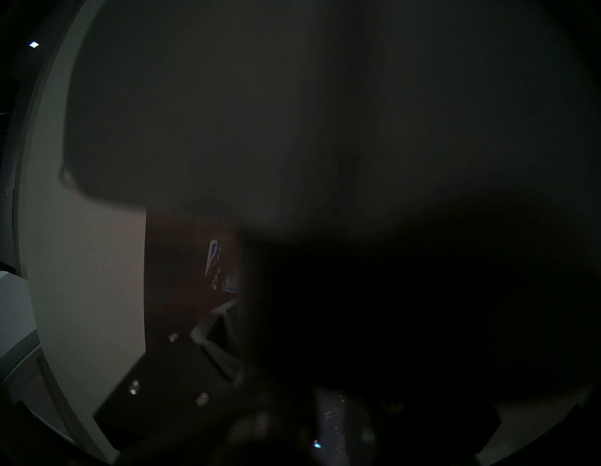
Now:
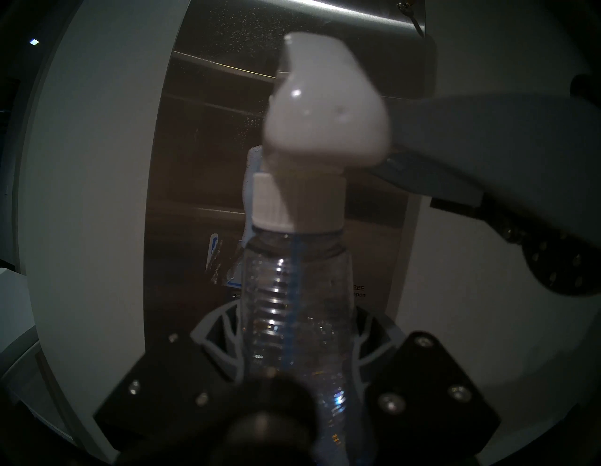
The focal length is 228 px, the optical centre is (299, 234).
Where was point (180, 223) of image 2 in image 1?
[181, 228]
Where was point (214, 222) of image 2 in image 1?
[214, 227]
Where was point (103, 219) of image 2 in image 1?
[105, 223]
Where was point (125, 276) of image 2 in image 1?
[126, 279]
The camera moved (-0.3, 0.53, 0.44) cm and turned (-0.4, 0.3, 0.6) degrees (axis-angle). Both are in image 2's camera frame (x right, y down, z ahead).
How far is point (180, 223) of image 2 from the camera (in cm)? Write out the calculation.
Same point in image 1: (181, 228)
Lens distortion: small
Without the rotation = (181, 228) rotated by (0.4, -0.3, -0.6) degrees = (179, 228)
Parallax in y = 228 - 223 = 5 px, too small to triangulate
Depth by eye: about 24.8 cm
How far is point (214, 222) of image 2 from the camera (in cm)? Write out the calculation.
Same point in image 1: (214, 227)
Lens distortion: small
Without the rotation = (214, 227) rotated by (0.4, -0.3, -0.6) degrees = (213, 226)
Parallax in y = 226 - 222 = 4 px, too small to triangulate
Depth by eye: about 25.1 cm
